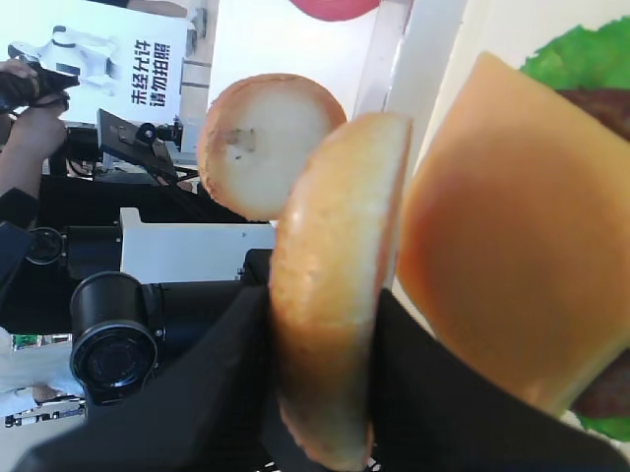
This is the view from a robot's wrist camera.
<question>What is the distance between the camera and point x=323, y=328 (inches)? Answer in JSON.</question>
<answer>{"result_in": 3.8}</answer>
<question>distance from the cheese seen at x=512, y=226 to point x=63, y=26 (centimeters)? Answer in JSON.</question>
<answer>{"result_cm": 291.9}</answer>
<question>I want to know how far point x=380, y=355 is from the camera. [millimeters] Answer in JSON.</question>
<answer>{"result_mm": 96}</answer>
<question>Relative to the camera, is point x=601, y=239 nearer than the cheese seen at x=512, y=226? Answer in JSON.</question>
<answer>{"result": true}</answer>
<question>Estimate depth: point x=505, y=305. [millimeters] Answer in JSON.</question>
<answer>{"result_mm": 140}</answer>
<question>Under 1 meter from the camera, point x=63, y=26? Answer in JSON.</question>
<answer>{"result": false}</answer>
